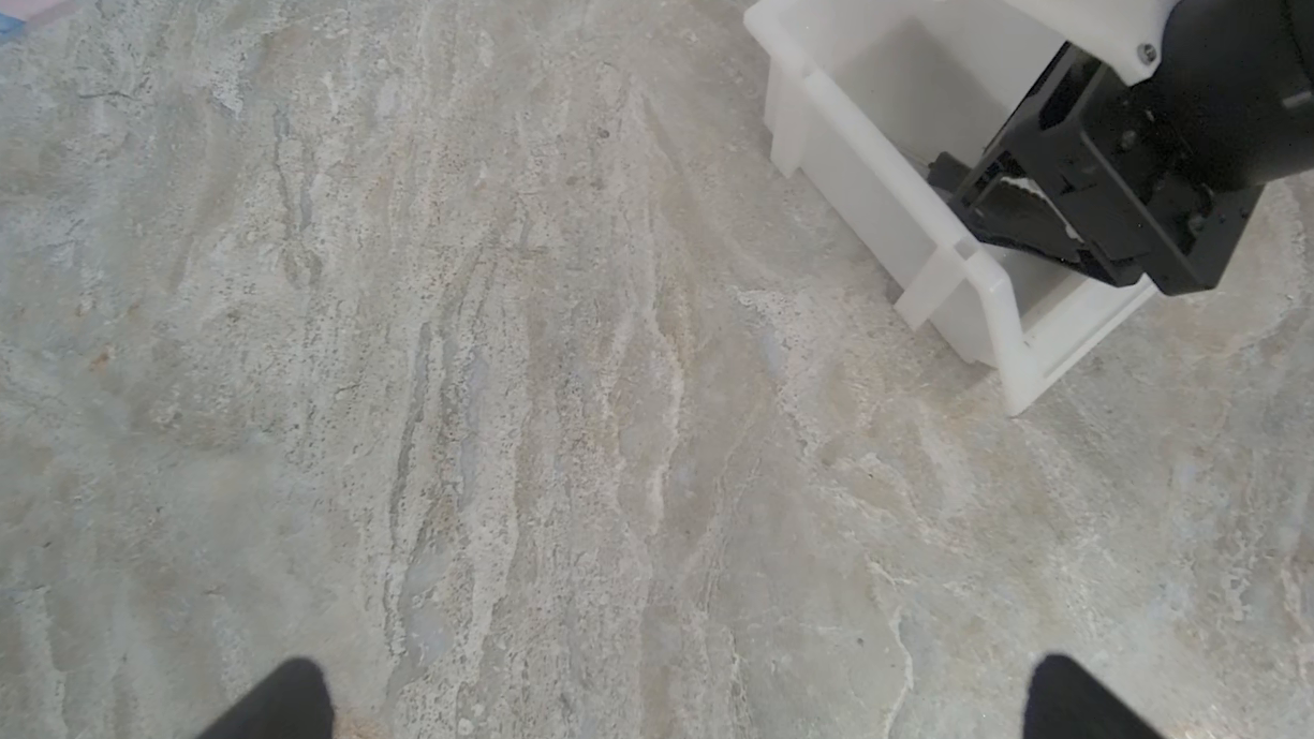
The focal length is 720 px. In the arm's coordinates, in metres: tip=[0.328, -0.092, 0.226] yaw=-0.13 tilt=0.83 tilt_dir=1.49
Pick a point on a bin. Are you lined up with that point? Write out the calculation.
Bin: at (836, 145)
Where the gripper would land if lowered vertically: (714, 596)
Error right in the image ~ 0.053 m
Error up in the image ~ 0.158 m
Image right, in the arm's axes = (cos(yaw), sin(yaw)) = (cos(-0.13), sin(-0.13)) = (0.992, -0.130)
Image up, in the arm's axes = (-sin(yaw), cos(yaw)) = (0.130, 0.992)
Move = error right * image right + error up * image up = 0.053 * (0.992, -0.130) + 0.158 * (0.130, 0.992) = (0.073, 0.150) m
Target = tip + move = (0.328, -0.092) + (0.073, 0.150) = (0.401, 0.058) m
Length of the move = sqrt(0.073**2 + 0.150**2) = 0.167 m
Lined up (within 0.02 m)? 0.167 >= 0.02, so no
